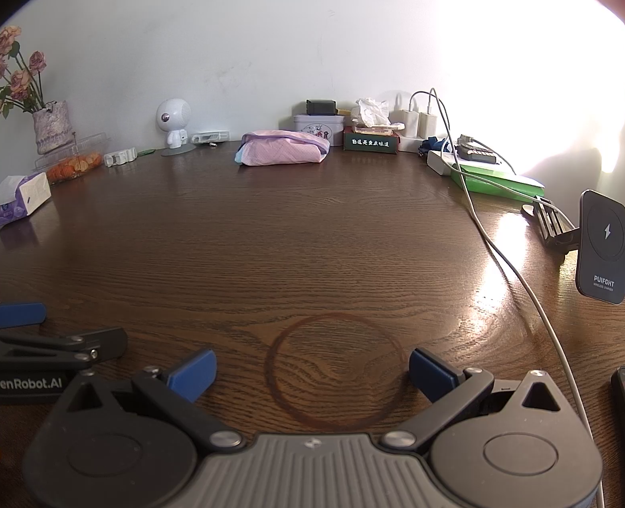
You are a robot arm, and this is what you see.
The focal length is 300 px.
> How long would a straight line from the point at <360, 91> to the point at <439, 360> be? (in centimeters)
63.5
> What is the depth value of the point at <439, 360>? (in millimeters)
111
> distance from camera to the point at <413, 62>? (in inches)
21.0
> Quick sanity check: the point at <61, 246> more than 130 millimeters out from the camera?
yes
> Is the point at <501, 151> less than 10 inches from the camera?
no
